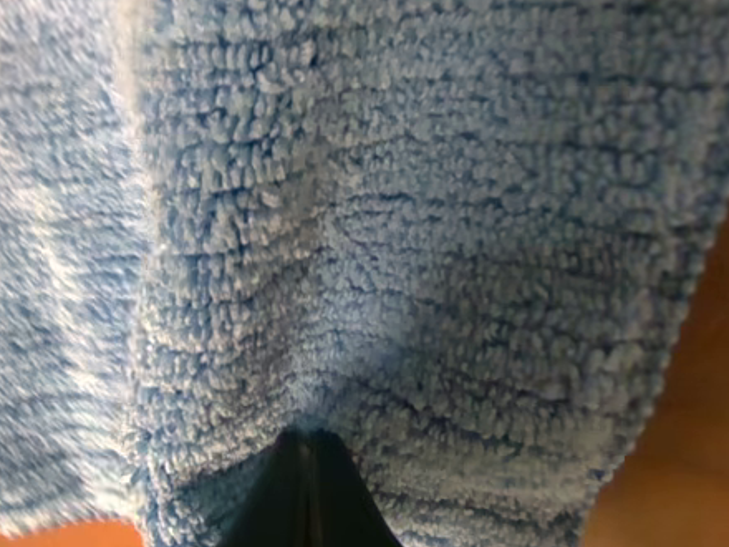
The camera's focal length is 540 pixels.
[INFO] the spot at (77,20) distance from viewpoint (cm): 8.0
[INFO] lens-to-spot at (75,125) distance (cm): 8.8
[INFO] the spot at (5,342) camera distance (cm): 10.6
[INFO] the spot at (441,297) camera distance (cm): 8.4
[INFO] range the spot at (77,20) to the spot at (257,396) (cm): 6.9
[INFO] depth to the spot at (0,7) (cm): 8.2
